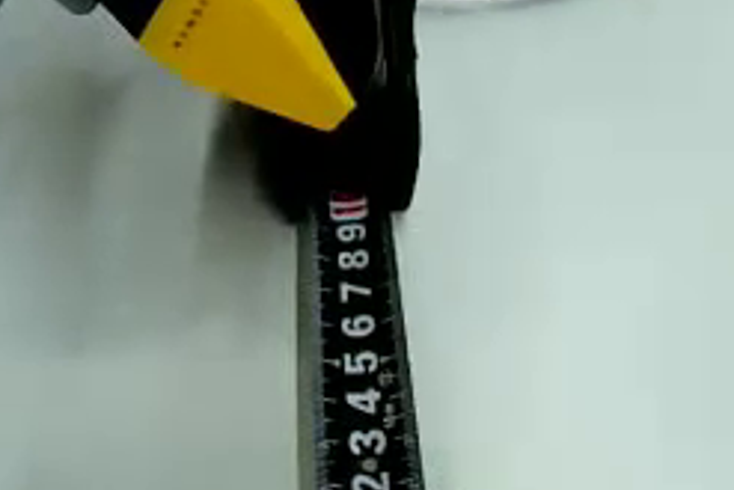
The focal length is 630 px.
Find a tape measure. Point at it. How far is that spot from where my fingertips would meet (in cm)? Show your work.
Where the fingertips would meet: pixel (399, 486), depth ≈ 12.5 cm
Tape measure: pixel (361, 417), depth ≈ 12.3 cm
Ahead = object depth - fingertip depth = 12.3 - 12.5 = -0.2 cm
Right of the fingertips ≈ -0.8 cm
Down from the fingertips ≈ -1.7 cm
Distance = sqrt(ahead^2 + right^2 + down^2) = sqrt((-0.2)^2 + (-0.8)^2 + (-1.7)^2) = 1.9 cm
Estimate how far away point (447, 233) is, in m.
0.187
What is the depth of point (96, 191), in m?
0.205
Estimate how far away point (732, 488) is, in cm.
13.2
